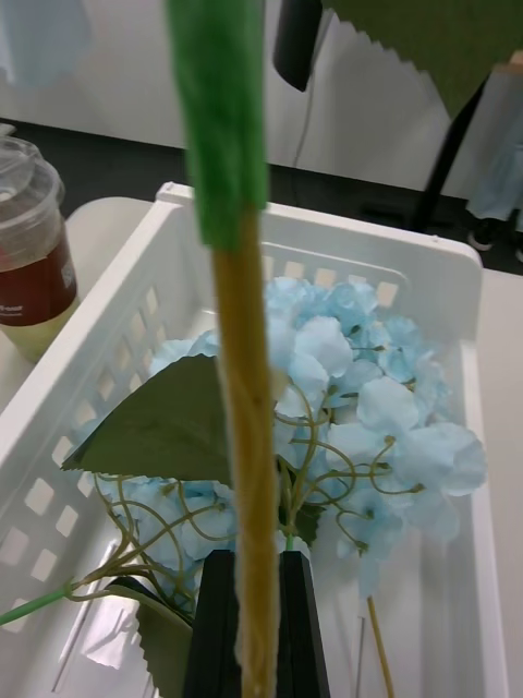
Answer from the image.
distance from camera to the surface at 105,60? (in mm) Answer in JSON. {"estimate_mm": 1807}
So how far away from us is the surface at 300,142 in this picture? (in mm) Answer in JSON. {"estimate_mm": 1882}
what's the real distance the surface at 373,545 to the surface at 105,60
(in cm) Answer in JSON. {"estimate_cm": 219}
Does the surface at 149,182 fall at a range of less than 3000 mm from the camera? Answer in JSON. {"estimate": true}
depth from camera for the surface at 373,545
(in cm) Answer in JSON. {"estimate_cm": 24}
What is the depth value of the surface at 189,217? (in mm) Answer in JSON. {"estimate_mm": 337}
